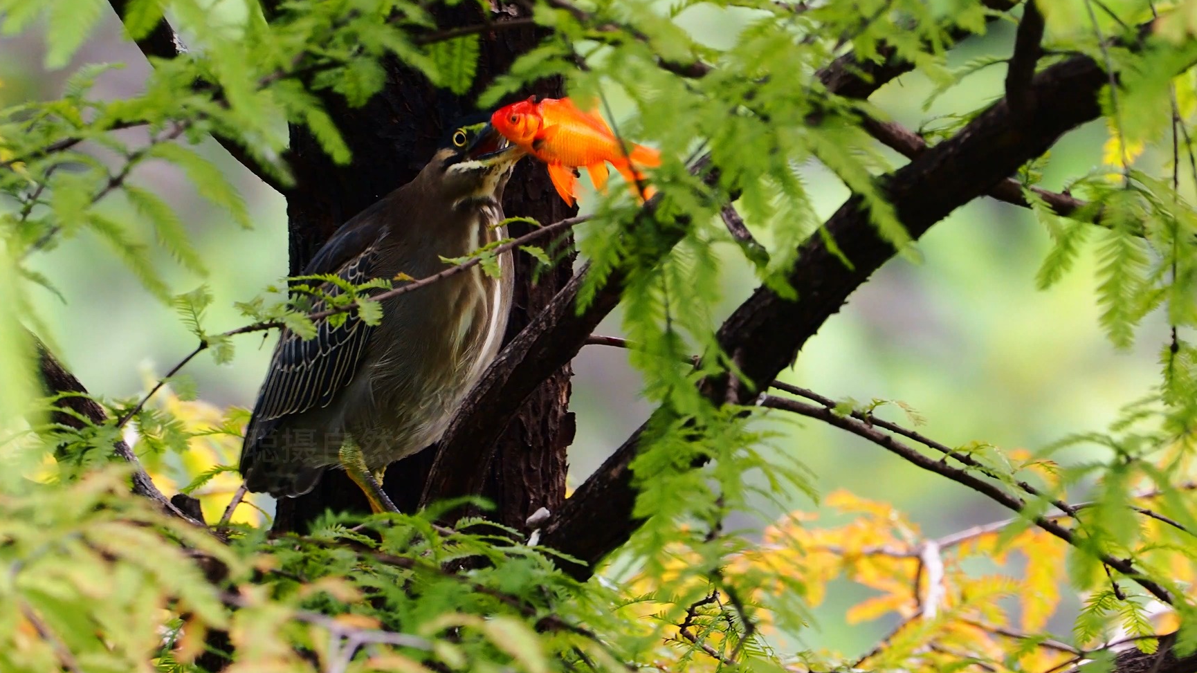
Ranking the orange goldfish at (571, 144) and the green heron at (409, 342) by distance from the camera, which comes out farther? green heron
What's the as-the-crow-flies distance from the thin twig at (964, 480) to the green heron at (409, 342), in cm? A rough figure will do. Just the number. 60
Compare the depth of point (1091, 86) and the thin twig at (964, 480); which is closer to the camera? point (1091, 86)
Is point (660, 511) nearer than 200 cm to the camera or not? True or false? true
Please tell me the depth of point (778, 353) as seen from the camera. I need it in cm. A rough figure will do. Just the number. 111
